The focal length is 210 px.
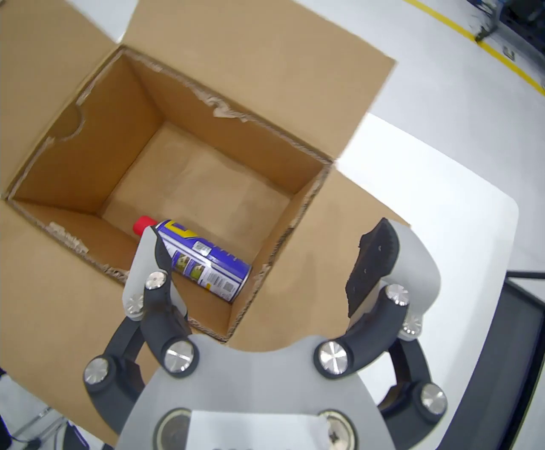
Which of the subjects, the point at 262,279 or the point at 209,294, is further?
the point at 209,294

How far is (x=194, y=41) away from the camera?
22.2 centimetres

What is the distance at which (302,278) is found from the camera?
225 millimetres

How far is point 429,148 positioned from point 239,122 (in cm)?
43.1

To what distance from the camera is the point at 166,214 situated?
0.370 m

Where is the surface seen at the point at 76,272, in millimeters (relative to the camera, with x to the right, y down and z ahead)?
(-191, 58, 203)

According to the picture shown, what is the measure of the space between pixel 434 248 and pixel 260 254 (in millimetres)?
368

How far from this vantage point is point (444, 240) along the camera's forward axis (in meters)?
0.399

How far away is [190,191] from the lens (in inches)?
14.85

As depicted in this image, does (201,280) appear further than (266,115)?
Yes

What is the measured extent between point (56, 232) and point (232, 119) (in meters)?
0.240

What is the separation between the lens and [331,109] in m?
0.222

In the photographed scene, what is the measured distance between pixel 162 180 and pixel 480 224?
0.674m

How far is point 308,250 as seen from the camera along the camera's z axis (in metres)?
0.227

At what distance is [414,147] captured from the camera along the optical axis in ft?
1.377

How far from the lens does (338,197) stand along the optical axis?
0.232m

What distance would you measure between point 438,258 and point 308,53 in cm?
44.7

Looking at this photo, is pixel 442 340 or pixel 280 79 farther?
pixel 442 340

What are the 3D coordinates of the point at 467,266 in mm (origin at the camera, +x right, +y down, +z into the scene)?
(436, 105, 395)

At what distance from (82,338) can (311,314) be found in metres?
0.237

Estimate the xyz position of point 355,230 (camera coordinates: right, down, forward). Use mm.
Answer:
(106, 16, 231)
